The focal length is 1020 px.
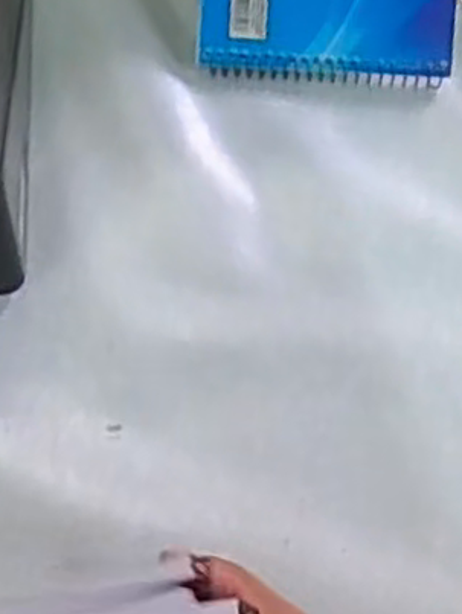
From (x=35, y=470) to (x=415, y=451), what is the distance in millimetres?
159

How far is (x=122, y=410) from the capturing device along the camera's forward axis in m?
0.43

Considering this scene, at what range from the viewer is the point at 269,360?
44.8 centimetres

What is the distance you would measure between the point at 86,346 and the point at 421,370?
148mm

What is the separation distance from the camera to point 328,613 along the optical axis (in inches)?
15.40

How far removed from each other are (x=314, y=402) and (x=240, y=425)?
3.4 centimetres

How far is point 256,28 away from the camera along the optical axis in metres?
0.53

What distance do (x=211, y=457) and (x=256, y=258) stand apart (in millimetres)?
102

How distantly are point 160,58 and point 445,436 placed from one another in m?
0.25

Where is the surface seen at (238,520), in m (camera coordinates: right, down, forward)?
(0.003, 0.086, 0.407)

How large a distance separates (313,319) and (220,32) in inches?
6.51

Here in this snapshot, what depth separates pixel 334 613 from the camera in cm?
39.1

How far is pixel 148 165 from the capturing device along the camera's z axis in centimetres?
49.8

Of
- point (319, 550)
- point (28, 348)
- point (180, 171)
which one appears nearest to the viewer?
point (319, 550)

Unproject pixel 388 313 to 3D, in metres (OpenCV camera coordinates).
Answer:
(0.071, 0.003, 0.463)

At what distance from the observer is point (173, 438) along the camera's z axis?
42.8 centimetres

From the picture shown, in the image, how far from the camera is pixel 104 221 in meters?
0.48

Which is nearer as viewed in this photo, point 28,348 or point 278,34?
point 28,348

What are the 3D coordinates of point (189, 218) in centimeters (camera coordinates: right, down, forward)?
(-2.0, -4.2, 48.4)

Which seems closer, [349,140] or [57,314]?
[57,314]

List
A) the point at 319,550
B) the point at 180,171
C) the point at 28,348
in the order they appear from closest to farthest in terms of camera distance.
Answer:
the point at 319,550
the point at 28,348
the point at 180,171

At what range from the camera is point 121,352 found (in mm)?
448
